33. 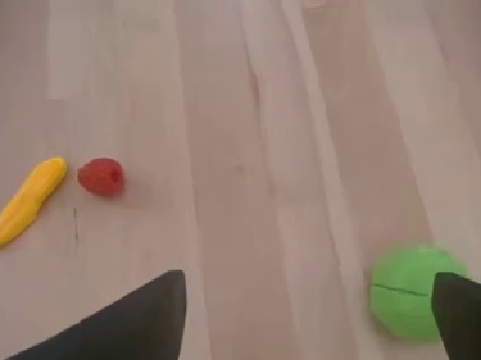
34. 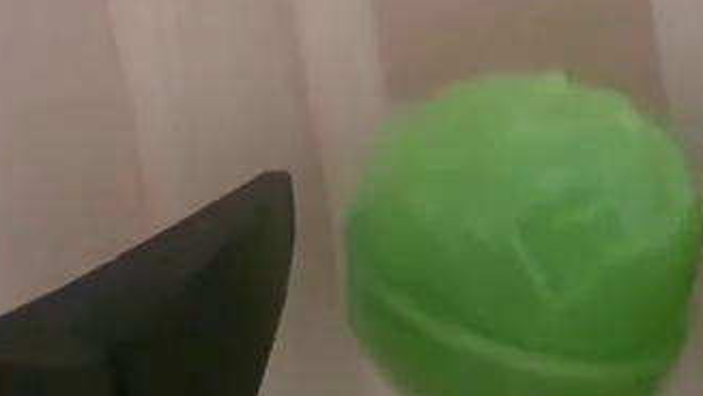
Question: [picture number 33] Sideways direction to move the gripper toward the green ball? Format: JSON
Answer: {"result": "right"}

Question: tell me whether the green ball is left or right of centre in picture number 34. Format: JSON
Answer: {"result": "right"}

